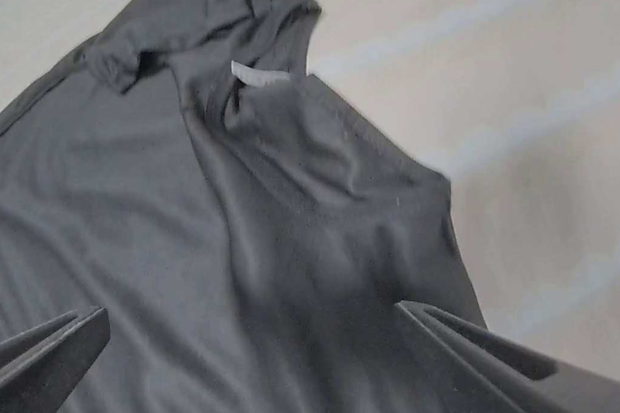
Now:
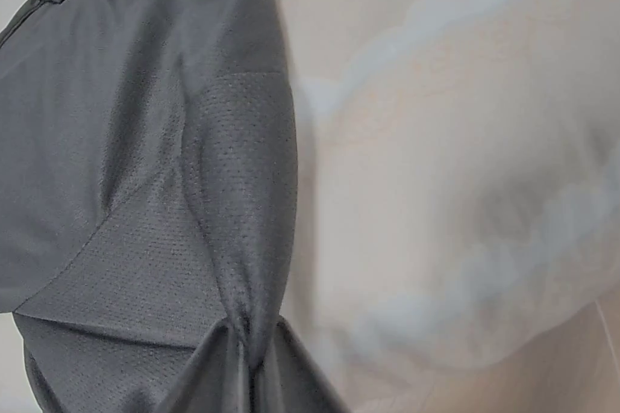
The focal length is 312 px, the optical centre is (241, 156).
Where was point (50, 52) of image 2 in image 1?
[141, 231]
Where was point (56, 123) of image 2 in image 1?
[197, 404]
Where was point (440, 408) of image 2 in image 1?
out of view
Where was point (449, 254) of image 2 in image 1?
out of view
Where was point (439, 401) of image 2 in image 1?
out of view
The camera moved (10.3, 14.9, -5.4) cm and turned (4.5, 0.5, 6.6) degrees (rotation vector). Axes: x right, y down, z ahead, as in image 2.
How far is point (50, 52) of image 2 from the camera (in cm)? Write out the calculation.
Match in image 1: (141, 231)
Lens distortion: too large to triangulate
Depth by eye ≈ 22.4 cm
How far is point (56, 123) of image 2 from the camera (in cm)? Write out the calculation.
Match in image 1: (197, 404)
Lens distortion: too large to triangulate
Depth by eye ≈ 16.9 cm
